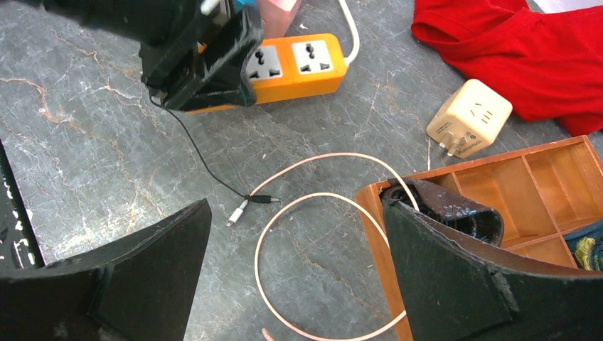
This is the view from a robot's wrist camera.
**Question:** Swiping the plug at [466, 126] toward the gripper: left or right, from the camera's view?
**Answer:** left

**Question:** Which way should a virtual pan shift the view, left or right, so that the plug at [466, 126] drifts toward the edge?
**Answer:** left

